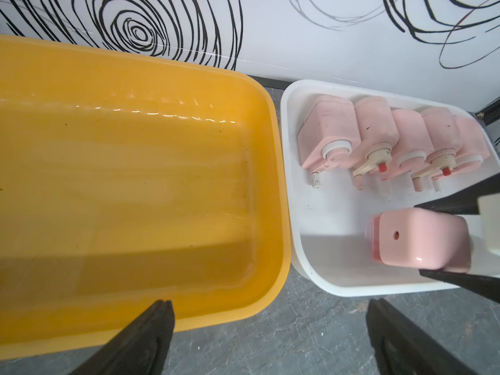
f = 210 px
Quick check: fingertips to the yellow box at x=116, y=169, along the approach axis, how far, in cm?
16.7

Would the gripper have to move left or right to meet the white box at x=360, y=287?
right

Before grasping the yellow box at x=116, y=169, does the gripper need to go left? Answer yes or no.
Yes.

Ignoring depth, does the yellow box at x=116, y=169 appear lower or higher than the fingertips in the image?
Higher.

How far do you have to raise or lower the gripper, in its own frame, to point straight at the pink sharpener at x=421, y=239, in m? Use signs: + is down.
0.036

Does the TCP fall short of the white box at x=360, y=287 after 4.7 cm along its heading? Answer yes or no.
Yes.

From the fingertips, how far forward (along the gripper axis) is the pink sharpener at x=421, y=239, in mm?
89

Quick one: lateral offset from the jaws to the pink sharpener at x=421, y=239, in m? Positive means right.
0.140

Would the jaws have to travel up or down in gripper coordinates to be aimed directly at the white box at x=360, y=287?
down

